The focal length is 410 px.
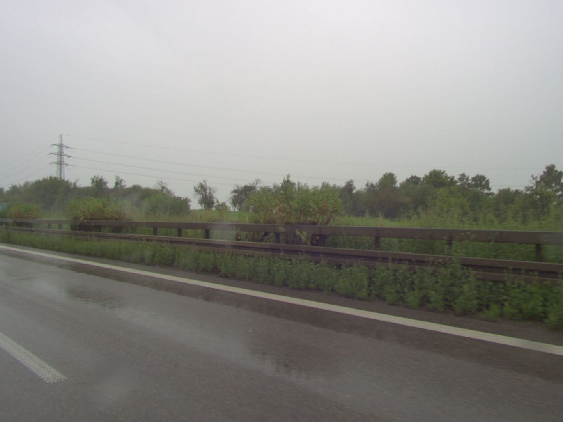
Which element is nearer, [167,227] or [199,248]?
[199,248]

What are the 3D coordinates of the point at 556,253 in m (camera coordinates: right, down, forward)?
(4.04, 0.61, 5.85)

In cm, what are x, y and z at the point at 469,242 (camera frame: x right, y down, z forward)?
(306, 50, 655)

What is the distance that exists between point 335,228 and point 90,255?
9.90 m

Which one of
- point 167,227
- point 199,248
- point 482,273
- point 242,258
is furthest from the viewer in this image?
point 167,227

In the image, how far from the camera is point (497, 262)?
578cm

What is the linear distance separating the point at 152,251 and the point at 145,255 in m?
0.61

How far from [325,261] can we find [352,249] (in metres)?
0.70

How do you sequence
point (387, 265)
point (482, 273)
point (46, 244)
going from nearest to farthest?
1. point (482, 273)
2. point (387, 265)
3. point (46, 244)

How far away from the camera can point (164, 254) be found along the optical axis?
1150cm

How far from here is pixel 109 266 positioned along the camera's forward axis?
37.6ft

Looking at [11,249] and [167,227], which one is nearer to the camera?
[167,227]

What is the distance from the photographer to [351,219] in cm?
889

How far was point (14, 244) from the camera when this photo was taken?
66.1ft

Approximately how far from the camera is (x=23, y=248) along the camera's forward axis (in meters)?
18.4

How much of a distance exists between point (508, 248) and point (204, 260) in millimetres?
6662

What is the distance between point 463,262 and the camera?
5.97m

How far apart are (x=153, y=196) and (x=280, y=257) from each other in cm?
5816

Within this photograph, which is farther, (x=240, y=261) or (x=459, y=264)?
(x=240, y=261)

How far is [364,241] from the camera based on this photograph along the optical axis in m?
7.76

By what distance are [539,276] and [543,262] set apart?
242mm

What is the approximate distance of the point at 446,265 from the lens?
20.1 ft

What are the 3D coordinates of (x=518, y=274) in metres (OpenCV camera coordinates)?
(3.20, 0.84, 5.42)
